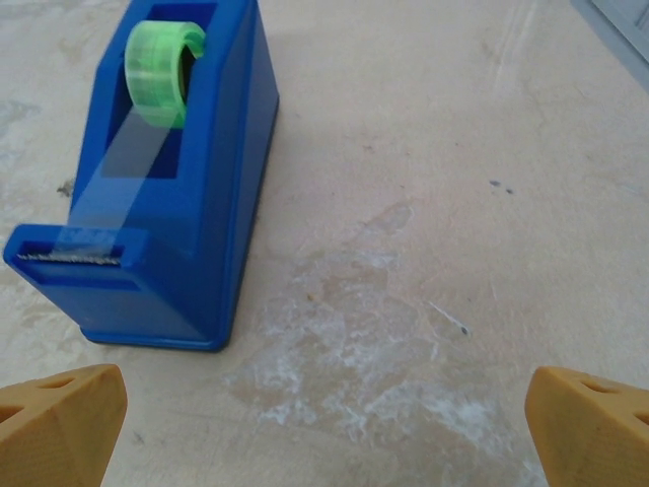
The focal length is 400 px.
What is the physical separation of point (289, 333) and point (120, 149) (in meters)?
0.094

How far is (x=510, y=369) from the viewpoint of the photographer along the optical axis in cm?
15.4

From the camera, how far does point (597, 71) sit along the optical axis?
0.772 feet

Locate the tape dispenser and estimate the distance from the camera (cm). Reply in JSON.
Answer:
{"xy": [162, 203], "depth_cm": 14.1}

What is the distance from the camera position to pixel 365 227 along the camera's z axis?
190 millimetres

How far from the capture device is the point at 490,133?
21.6 centimetres

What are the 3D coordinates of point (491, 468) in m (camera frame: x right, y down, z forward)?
(0.059, 0.079, 0.138)

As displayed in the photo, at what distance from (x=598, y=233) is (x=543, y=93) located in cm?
9.5

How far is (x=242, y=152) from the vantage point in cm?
17.0

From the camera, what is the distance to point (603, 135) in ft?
0.689

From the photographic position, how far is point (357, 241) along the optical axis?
0.187m

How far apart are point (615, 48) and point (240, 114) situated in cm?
23.9

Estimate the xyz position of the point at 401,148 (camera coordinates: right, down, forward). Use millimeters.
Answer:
(42, -50, 214)

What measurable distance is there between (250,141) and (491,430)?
0.152m

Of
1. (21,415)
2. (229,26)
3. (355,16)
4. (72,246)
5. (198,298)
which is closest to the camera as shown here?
(21,415)

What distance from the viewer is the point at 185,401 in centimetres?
15.6

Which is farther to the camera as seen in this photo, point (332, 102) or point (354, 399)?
point (332, 102)

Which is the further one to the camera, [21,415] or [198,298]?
[198,298]
